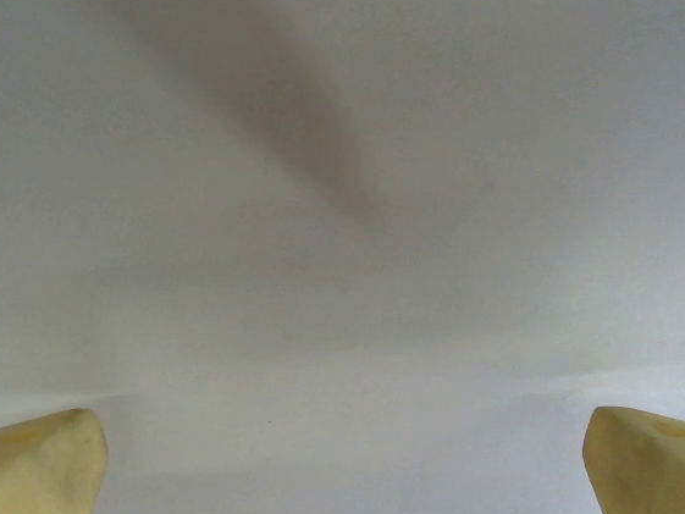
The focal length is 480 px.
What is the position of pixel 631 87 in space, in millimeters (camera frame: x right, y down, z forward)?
(51, -30, 85)

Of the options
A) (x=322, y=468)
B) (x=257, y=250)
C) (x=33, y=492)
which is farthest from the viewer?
(x=322, y=468)

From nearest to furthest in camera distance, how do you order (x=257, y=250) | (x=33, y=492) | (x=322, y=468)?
(x=33, y=492) < (x=257, y=250) < (x=322, y=468)

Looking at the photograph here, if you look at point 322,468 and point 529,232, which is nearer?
point 529,232

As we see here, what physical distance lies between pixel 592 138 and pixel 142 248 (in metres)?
0.088

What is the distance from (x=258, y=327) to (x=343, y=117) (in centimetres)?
4.6

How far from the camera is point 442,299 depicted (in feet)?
0.329

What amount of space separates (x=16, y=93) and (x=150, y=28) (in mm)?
27

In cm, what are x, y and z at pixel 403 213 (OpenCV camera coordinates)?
(1.2, -0.8, 9.3)

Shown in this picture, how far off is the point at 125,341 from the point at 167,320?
0.44 inches

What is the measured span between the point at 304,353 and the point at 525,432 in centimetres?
5.7

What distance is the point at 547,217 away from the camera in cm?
9.4

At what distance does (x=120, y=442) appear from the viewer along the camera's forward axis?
0.112 metres

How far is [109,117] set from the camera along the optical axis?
0.277ft

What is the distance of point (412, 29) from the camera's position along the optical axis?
81mm

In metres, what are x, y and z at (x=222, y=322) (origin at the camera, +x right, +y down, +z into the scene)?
(-0.025, 0.014, 0.101)

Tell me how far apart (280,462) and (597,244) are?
8.6 cm

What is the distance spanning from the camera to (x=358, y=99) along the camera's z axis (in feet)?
0.278

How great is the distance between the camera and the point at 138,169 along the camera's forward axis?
0.088 m

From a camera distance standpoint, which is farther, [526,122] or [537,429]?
[537,429]

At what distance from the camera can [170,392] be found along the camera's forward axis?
107mm

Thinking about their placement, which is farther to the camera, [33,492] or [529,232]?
[529,232]

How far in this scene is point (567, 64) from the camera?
8.3 cm
